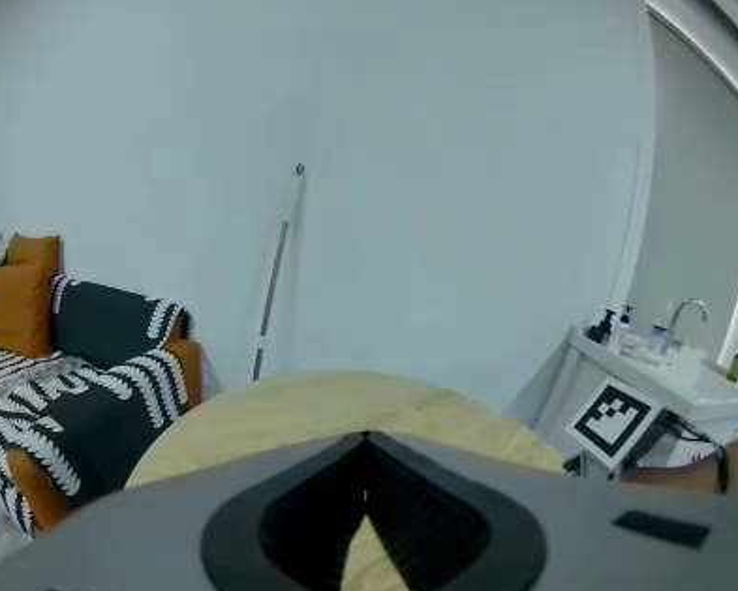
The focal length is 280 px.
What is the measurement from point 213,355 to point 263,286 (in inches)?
13.12

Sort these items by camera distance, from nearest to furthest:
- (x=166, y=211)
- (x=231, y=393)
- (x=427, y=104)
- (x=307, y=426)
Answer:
1. (x=307, y=426)
2. (x=231, y=393)
3. (x=427, y=104)
4. (x=166, y=211)

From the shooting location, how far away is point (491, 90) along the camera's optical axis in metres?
0.719

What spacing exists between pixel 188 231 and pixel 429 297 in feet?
2.623

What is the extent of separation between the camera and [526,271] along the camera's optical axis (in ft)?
2.787

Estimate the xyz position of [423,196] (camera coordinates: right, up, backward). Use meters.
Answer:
(0.159, 0.292, -0.796)

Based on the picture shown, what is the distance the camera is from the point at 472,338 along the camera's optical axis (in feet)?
2.950

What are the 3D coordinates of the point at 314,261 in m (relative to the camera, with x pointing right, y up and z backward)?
(-0.164, 0.102, -0.838)

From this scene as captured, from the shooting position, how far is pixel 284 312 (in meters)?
0.874

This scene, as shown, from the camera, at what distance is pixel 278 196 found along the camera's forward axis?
0.793 m

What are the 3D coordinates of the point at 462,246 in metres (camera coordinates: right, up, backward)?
(0.285, 0.149, -0.830)

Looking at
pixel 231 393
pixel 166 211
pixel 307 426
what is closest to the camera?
pixel 307 426

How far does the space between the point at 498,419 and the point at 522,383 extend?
58.3 cm

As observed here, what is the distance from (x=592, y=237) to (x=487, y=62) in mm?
671

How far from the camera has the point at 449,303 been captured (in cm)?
87.0

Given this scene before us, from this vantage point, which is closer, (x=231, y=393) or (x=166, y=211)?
(x=231, y=393)

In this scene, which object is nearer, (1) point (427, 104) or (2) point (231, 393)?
(2) point (231, 393)

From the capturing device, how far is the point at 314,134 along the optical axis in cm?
75.3

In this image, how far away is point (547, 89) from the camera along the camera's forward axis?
711 mm

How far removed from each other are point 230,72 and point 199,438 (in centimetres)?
99.0

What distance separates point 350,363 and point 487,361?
1.537ft

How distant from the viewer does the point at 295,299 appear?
86.4 centimetres

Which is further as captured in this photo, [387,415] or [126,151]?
[126,151]
